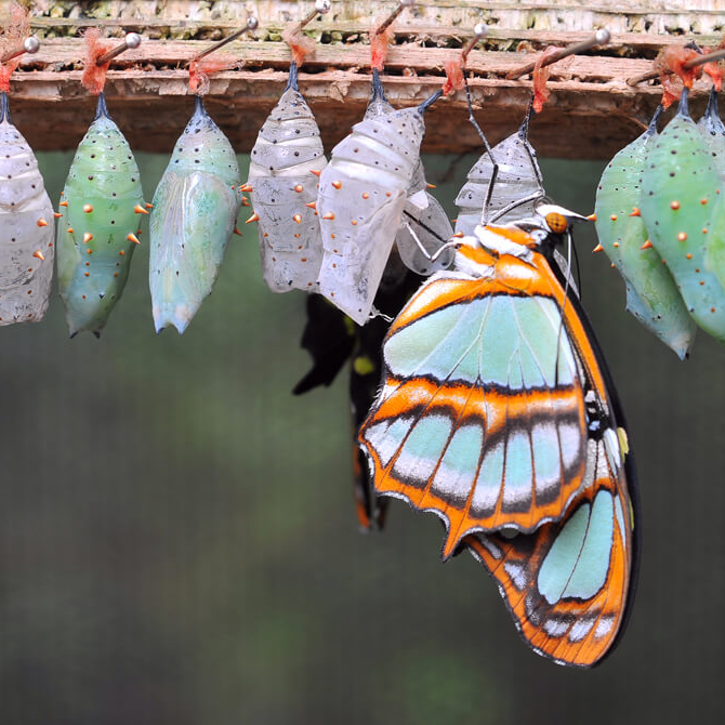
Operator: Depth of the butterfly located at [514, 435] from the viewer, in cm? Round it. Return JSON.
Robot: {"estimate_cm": 14}
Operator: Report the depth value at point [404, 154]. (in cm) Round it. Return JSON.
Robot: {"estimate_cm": 14}
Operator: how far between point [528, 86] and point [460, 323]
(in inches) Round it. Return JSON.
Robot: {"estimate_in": 1}
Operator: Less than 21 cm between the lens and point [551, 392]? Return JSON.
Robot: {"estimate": true}
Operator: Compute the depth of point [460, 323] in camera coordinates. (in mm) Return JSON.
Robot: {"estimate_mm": 145}
